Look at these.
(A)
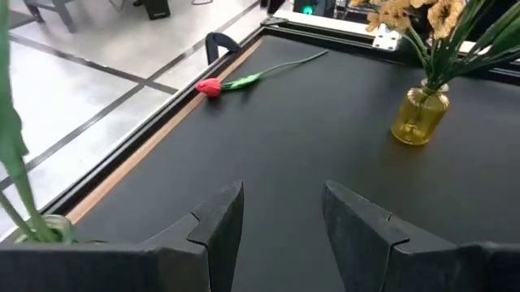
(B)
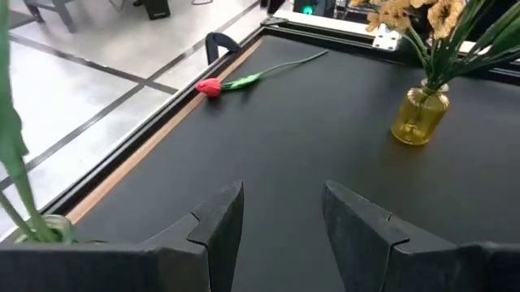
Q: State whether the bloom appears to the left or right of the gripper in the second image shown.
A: right
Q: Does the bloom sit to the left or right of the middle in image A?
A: right
